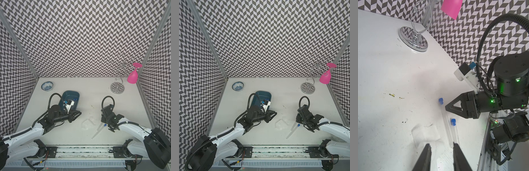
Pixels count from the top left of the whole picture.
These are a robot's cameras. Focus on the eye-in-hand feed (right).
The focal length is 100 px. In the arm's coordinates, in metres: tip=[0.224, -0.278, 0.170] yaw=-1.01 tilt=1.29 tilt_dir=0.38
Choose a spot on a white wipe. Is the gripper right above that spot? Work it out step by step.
White wipe: at (425, 134)
Where the gripper would land: (396, 168)
Offset right in the picture ≈ 0.059 m
Offset up in the picture ≈ 0.072 m
Picture right, in the arm's axes = (cos(yaw), sin(yaw)) = (cos(-1.01), sin(-1.01)) = (0.532, -0.847)
Picture up, in the arm's axes = (-sin(yaw), cos(yaw)) = (0.847, 0.532)
Move = offset right * picture right + offset up * picture up = 0.059 * (0.532, -0.847) + 0.072 * (0.847, 0.532) = (0.092, -0.012) m
Goal = tip + move = (0.224, -0.278) + (0.092, -0.012) = (0.316, -0.290) m
Length of the move = sqrt(0.092^2 + (-0.012)^2) = 0.093 m
Lined up (within 0.02 m)? 0.093 >= 0.02, so no
